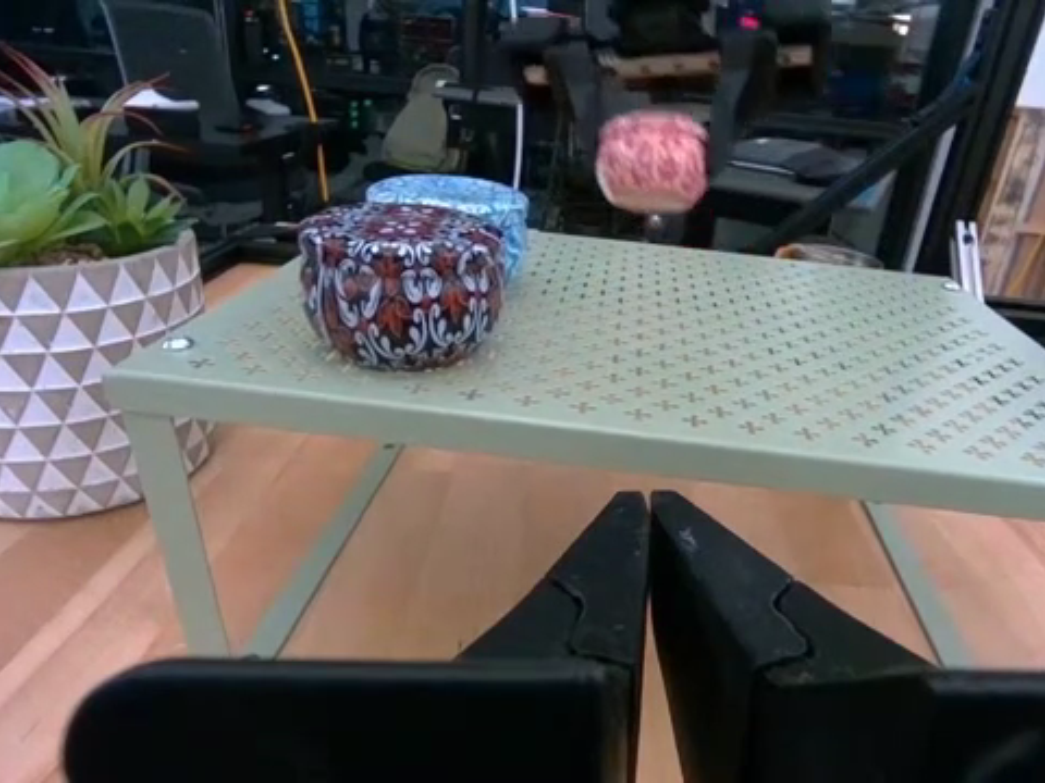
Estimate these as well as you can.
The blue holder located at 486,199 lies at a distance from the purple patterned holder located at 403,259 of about 3.0 inches.
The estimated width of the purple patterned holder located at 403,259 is 2.1 inches.
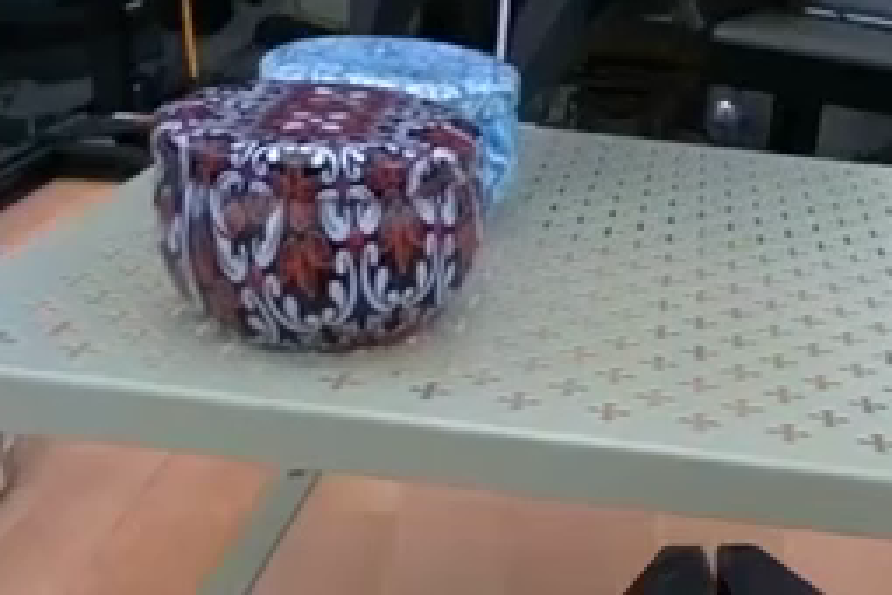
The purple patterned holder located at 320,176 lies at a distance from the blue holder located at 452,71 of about 3.3 inches.
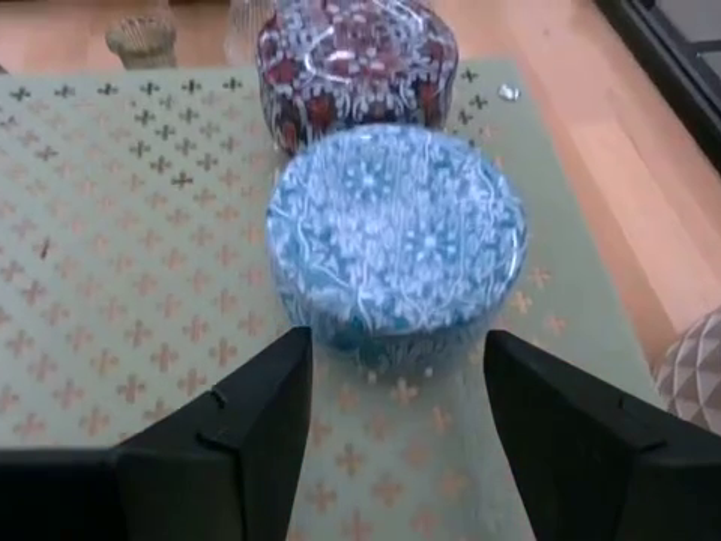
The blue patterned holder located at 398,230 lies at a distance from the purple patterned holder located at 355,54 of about 2.4 inches.
